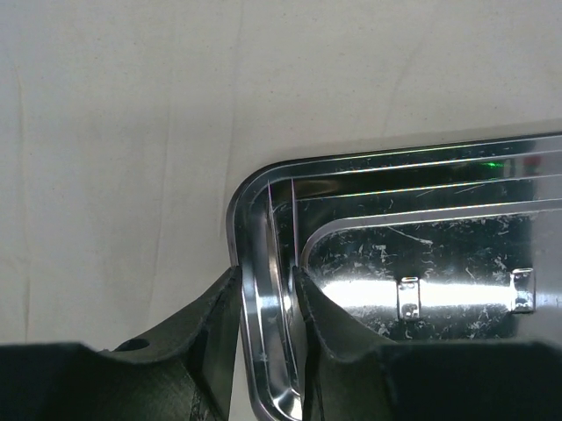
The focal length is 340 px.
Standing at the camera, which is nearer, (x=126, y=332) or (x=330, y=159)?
(x=330, y=159)

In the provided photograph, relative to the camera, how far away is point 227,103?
179 millimetres

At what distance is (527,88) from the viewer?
16.6 cm

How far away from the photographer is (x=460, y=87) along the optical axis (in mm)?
168

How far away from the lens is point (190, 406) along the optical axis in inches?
2.43

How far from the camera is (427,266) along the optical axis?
0.183 m

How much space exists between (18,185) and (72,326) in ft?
0.295

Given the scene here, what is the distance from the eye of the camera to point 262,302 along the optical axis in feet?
0.629

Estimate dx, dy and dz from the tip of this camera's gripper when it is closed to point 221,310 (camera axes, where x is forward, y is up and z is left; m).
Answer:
(-0.053, -0.003, 0.010)

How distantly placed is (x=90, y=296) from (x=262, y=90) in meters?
0.157

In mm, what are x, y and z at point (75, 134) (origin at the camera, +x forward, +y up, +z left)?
(189, 44, 118)

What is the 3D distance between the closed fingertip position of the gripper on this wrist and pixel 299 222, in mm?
44

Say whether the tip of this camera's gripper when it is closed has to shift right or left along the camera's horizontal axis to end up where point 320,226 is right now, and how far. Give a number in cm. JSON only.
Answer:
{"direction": "right", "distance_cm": 2.6}

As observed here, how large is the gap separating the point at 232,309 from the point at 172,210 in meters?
0.097

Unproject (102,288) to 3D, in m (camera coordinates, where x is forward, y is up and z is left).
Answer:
(0.202, -0.045, 0.110)

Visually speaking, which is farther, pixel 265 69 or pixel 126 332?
pixel 126 332

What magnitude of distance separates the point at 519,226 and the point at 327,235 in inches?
3.91

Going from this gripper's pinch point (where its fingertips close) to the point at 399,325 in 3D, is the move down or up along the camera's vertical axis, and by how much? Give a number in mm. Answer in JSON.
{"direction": "down", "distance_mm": 38}

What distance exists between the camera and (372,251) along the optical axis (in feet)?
0.604

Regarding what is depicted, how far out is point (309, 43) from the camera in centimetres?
17.1

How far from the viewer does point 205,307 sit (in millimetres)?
96

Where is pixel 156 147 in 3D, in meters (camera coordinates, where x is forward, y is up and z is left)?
(0.186, 0.036, 0.071)

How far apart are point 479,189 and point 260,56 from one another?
13.2 cm

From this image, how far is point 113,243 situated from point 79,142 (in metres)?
0.060
